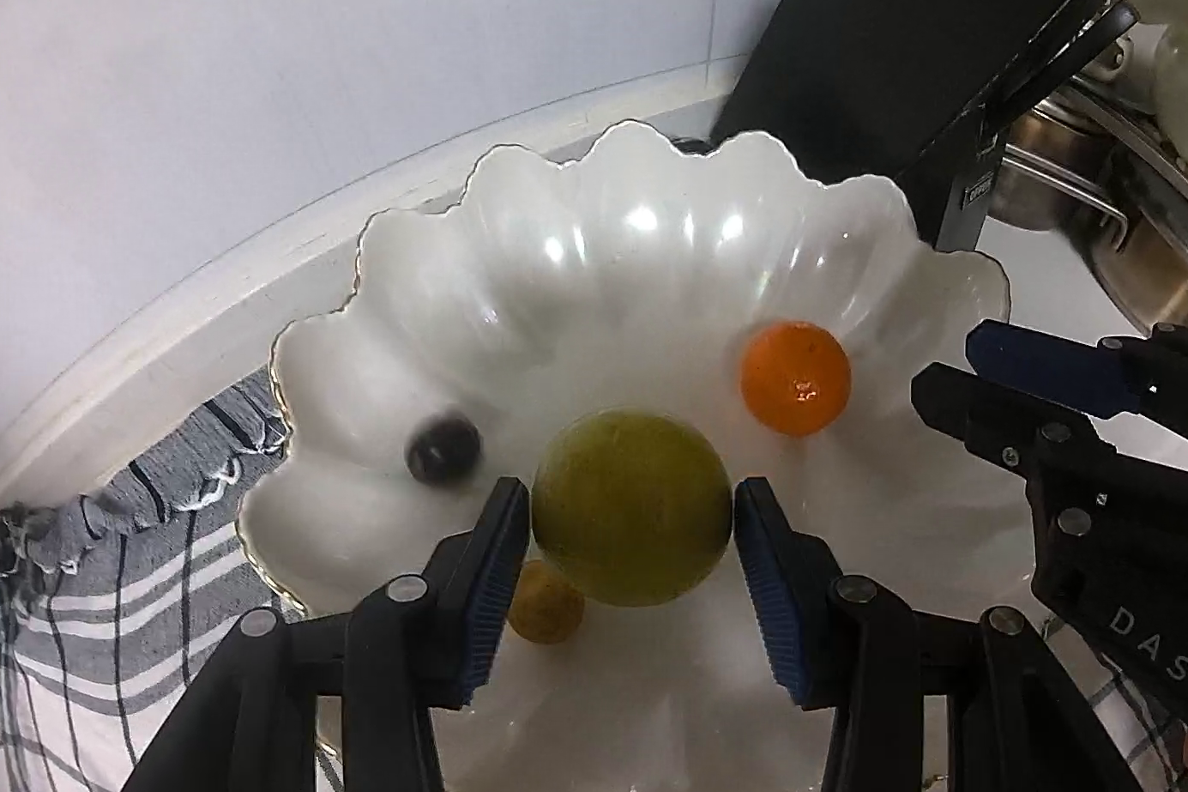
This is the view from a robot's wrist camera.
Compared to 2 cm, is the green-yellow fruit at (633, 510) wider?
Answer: yes
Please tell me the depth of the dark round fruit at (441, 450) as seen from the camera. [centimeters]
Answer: around 19.2 cm
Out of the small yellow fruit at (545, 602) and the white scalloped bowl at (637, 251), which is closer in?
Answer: the small yellow fruit
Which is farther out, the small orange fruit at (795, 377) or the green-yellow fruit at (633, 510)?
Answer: the small orange fruit
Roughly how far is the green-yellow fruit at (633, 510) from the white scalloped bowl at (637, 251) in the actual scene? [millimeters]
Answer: around 161 mm
